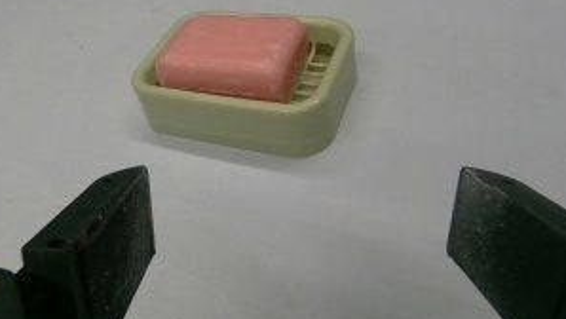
Taking its longest dimension, the pink soap bar measures about 7.8 cm.
The photo places the pale green plastic soap dish at a depth of 21.4 cm.
The pink soap bar at <236, 56> and the pale green plastic soap dish at <285, 130> are 4.8 cm apart.
